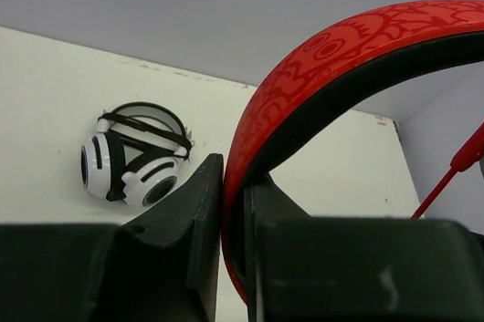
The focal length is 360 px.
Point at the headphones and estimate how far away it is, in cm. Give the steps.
Location: (142, 181)
Opposite edges: (94, 135), (176, 173)
Size in pixels = sqrt((176 - 94)^2 + (173 - 135)^2) = 90 px
Actual size ≈ 13.4 cm
Distance = focal length * actual size / size in pixels = 360 * 13.4 / 90 = 53.6 cm
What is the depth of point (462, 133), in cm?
84.0
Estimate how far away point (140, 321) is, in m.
0.047
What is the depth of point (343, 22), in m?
0.107
